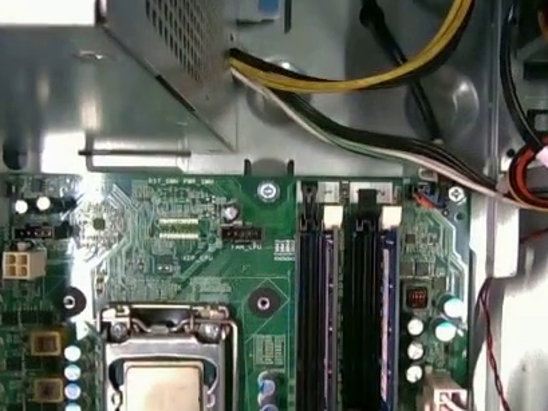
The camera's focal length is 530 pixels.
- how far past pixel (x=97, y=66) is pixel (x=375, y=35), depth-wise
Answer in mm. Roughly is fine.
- about 131mm
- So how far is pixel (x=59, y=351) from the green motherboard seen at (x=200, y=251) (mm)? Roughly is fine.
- about 65mm
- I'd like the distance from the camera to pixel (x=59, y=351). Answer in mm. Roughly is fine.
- about 201mm
